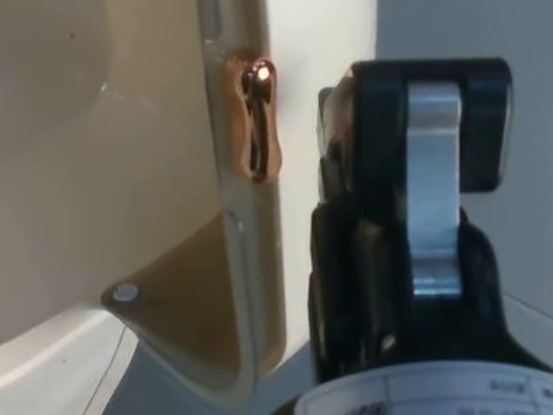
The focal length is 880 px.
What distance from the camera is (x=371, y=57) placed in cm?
31.5

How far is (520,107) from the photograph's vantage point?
120.2cm

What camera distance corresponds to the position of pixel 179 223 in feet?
1.563

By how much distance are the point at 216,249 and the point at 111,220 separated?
71 millimetres

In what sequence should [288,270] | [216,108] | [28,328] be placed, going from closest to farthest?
[216,108] < [288,270] < [28,328]

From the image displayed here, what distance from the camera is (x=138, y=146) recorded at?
1.728ft

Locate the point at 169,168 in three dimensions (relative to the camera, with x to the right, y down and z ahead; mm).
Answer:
(-61, -23, 505)

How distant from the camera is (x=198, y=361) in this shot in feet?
1.310

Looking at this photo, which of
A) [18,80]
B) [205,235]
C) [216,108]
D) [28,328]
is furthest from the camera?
[18,80]

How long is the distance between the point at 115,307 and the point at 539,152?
2.861 feet

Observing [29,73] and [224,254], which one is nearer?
[224,254]

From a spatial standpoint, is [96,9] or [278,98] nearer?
[278,98]

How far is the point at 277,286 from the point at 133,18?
0.880 ft

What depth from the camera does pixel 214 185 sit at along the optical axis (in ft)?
1.591

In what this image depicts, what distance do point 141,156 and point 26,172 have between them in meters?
0.069

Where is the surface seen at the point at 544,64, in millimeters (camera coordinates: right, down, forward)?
(349, -185, 1185)

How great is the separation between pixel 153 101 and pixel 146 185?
0.061m

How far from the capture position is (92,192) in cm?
50.8

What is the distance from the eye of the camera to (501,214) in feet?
3.984

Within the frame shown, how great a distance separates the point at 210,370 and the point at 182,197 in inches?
4.99

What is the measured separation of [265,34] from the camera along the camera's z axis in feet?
0.836

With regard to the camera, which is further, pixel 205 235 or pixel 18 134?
pixel 18 134

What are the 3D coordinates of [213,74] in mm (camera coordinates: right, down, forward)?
(-19, -39, 260)
